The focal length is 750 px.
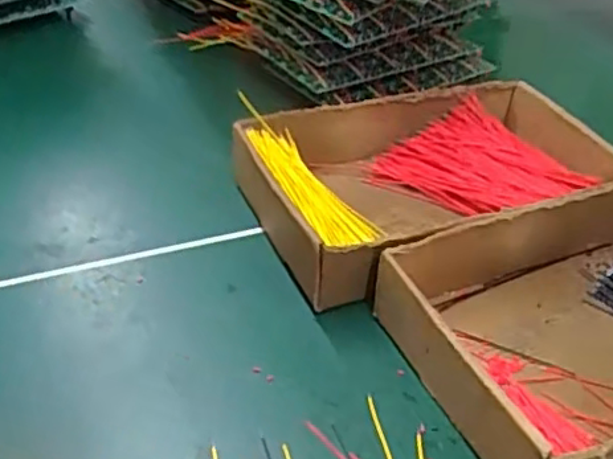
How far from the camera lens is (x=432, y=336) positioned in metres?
0.35

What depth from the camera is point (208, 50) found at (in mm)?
680

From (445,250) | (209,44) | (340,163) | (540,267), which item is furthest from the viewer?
(209,44)

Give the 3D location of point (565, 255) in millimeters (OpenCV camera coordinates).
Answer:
(165, 17, 462)

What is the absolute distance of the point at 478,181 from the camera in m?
0.51

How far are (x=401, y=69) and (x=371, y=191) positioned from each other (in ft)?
0.50

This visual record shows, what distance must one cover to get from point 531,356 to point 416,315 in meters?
0.07

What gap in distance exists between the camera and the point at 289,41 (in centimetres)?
60.3

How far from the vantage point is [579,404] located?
364 mm

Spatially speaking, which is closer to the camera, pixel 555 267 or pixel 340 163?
pixel 555 267

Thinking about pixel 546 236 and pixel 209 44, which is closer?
pixel 546 236

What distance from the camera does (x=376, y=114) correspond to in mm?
540

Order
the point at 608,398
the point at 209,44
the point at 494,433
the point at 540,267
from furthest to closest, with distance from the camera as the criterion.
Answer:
the point at 209,44 > the point at 540,267 > the point at 608,398 > the point at 494,433

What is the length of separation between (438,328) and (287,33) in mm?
332

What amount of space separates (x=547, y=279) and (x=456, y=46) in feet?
0.95

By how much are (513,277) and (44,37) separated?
50.0 centimetres

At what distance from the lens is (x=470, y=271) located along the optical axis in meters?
0.42

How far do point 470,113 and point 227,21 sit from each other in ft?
0.88

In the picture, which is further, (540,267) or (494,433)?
(540,267)

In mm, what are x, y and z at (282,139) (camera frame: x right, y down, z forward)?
(-15, -59, 502)

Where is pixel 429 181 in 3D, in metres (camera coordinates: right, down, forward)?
(0.086, -0.033, 0.518)

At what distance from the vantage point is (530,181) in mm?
502

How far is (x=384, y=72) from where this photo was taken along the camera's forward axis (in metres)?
0.62
